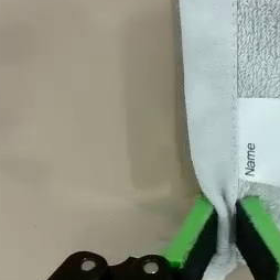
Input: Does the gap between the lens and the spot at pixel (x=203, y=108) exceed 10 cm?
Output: yes
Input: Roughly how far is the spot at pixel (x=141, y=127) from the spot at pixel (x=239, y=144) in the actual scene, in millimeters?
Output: They're about 35 mm apart.
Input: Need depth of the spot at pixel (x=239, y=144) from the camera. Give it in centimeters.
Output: Maybe 13.7 cm.
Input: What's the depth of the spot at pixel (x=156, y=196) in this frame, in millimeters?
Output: Approximately 152 mm.
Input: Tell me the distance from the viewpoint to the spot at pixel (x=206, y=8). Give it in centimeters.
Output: I'd estimate 12.0 cm.
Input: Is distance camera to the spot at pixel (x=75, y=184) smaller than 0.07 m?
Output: no
